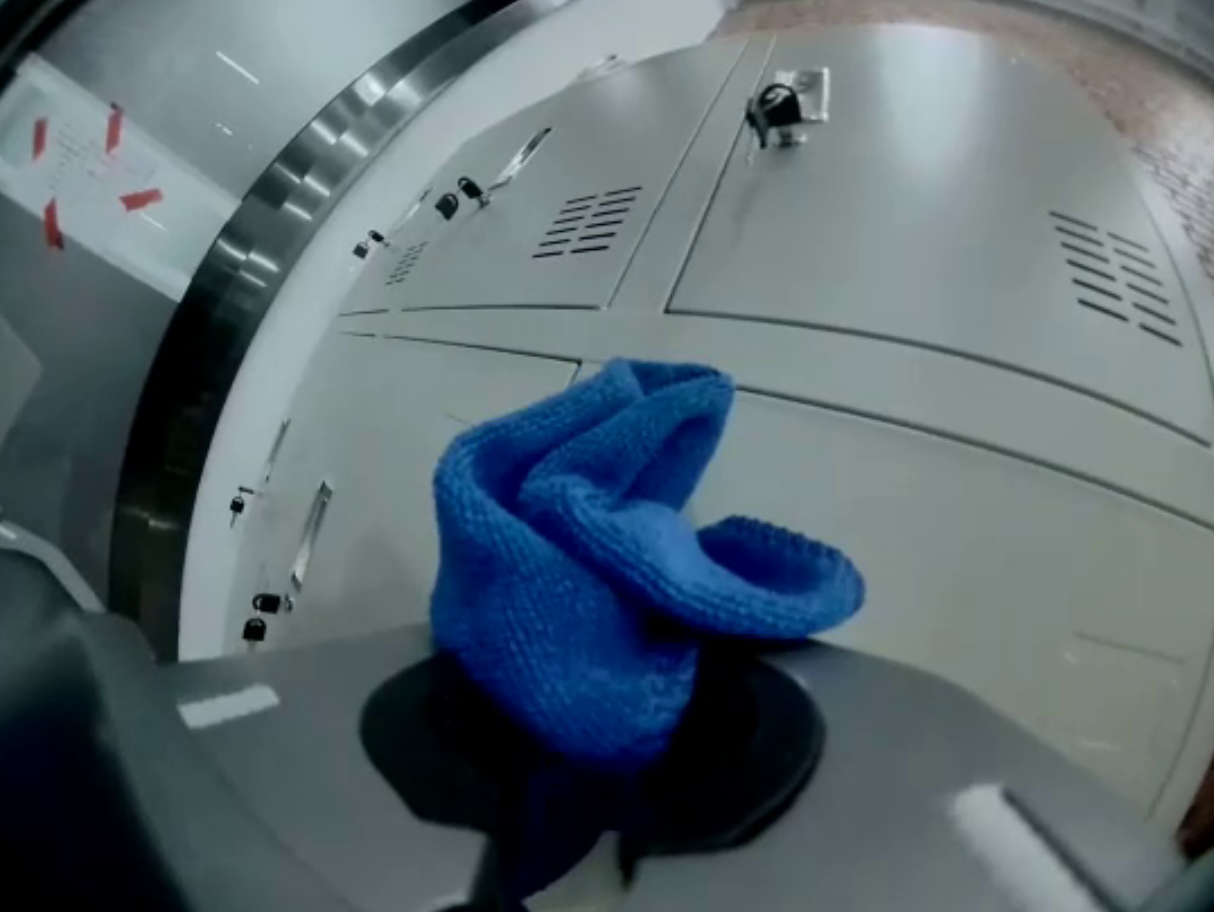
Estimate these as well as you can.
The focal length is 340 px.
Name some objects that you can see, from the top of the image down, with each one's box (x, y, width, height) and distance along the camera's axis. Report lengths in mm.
- grey metal locker: [348, 43, 394, 269]; 215 mm
- grey metal locker: [230, 334, 345, 314]; 215 mm

